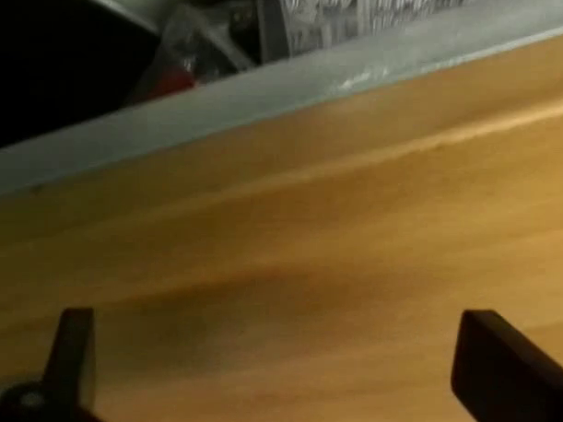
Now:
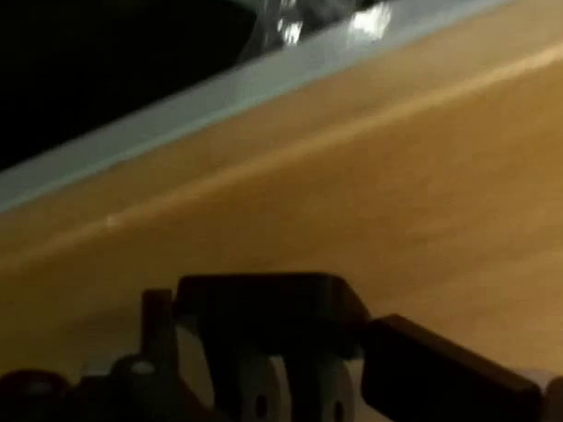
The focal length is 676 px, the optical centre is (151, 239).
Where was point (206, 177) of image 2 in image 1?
[99, 229]
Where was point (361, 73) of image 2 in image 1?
[218, 152]
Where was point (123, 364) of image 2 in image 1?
on the gripper
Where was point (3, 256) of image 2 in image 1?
out of view
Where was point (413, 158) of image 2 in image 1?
[244, 229]
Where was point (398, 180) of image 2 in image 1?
[235, 241]
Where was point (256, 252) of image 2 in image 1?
[135, 278]
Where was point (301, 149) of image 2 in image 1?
[166, 219]
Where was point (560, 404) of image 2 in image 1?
on the gripper
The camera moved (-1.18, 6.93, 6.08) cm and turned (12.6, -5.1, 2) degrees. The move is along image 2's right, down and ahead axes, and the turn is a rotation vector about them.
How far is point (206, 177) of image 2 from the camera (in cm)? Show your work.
Same point in image 1: (99, 229)
Lens distortion: small
Corrected for the turn = (99, 229) rotated by (-12.6, 5.1, -2) degrees = (161, 380)
Shift in y = 380 - 177 = 203 px
Pixels from centre = 380 - 239 = 141 px
Depth = (focal length * move down - pixels from centre * move ahead) / shift = (676 * 6.93 - 141 * 6.08) / 203 = (4684.68 - 857.28) / 203 = 3827.4 / 203 = 18.9 cm
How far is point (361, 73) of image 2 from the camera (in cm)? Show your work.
Same point in image 1: (218, 152)
Lens distortion: small
Corrected for the turn = (218, 152) rotated by (-12.6, 5.1, -2) degrees = (279, 298)
Shift in y = 298 - 73 = 225 px
Pixels from centre = 298 - 239 = 59 px
Depth = (focal length * move down - pixels from centre * move ahead) / shift = (676 * 6.93 - 59 * 6.08) / 225 = (4684.68 - 358.72) / 225 = 4325.96 / 225 = 19.2 cm
